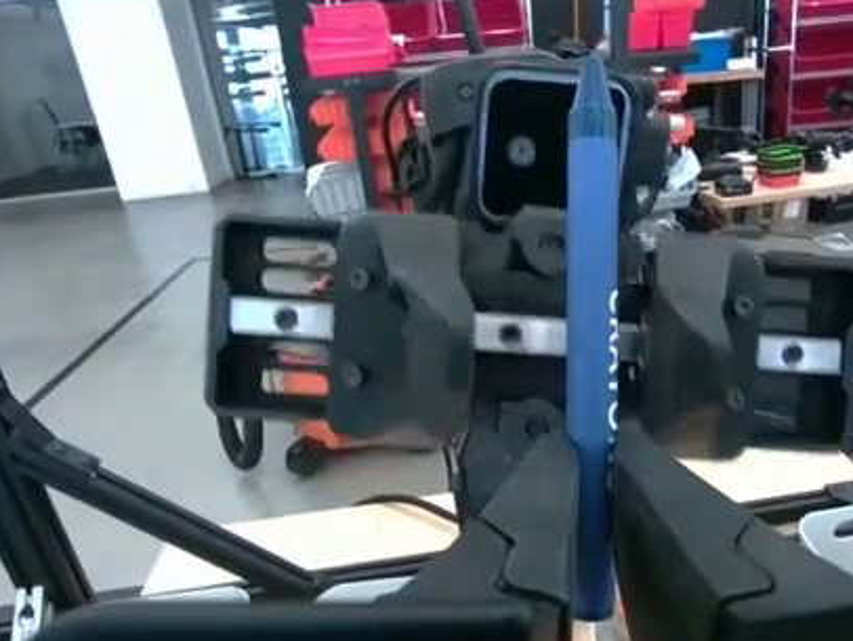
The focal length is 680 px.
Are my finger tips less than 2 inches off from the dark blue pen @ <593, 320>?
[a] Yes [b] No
[a] Yes
